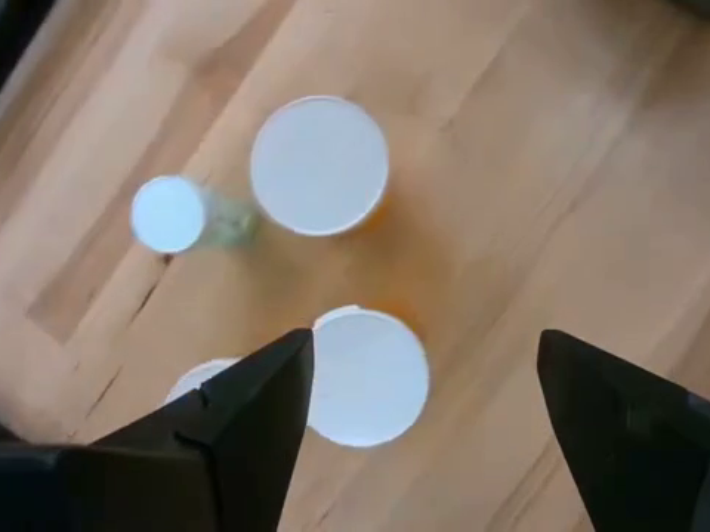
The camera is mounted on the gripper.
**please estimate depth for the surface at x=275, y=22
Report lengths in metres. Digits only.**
0.224

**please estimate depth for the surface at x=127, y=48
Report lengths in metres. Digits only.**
0.233

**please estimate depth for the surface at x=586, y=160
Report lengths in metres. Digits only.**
0.208

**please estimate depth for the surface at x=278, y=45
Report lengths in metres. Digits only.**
0.224

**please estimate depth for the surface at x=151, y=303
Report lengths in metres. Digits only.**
0.236

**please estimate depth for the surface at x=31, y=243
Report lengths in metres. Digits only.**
0.242

